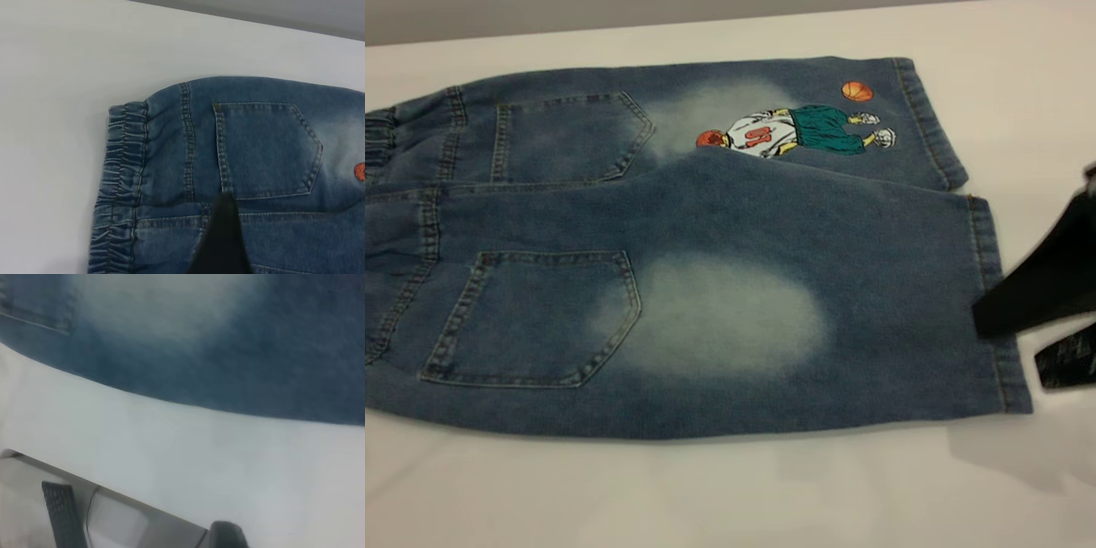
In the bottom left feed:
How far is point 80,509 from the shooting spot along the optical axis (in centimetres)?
112.0

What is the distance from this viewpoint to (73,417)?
356mm

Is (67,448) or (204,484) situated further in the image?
(67,448)

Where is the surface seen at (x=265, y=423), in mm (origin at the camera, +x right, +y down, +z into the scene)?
(41, 6, 237)

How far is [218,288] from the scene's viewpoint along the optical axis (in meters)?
0.232

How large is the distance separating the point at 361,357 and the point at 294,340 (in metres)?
0.029

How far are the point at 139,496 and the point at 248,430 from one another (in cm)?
10.9

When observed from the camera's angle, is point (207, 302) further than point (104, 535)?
No

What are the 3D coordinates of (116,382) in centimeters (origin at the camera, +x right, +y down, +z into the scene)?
(-4.3, -1.8, 30.0)

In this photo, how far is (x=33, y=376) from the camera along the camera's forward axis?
0.387 m

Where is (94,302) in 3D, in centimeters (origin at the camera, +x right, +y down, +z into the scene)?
(-5.6, -6.9, 29.7)

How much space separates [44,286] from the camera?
0.324 meters

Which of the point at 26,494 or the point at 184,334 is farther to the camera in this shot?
the point at 26,494

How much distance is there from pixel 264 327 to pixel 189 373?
0.053 m

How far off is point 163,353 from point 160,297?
3.0 centimetres

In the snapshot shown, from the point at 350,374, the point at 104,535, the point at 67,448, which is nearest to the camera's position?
the point at 350,374

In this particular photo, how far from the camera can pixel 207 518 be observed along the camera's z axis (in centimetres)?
27.9

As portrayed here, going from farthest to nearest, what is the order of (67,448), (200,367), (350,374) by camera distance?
(67,448), (200,367), (350,374)

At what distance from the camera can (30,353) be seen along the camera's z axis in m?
0.356

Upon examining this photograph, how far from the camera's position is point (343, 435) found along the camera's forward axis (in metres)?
0.210

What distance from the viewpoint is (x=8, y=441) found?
0.448 meters

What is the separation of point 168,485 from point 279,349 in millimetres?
122

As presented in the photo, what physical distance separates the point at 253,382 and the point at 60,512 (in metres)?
1.021
